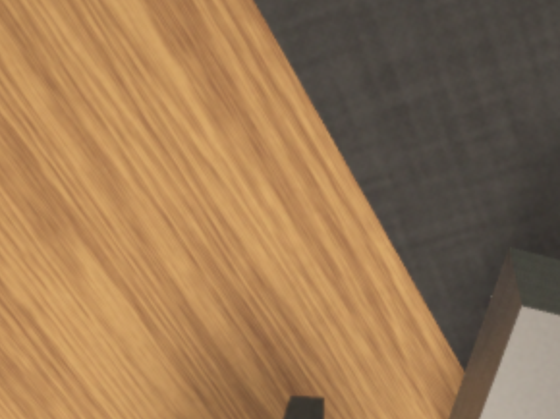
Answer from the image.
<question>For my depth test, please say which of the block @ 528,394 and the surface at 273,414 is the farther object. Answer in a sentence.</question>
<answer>The surface at 273,414, it's more distant.</answer>
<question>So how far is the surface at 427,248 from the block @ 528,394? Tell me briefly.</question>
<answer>About 6.3 cm apart.</answer>
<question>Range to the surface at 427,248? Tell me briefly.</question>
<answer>27.5 cm from the camera.</answer>
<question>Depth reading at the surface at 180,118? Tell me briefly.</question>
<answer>About 27.3 cm from the camera.</answer>
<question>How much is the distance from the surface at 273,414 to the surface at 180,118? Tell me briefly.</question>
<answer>Roughly 12.5 cm in a straight line.</answer>
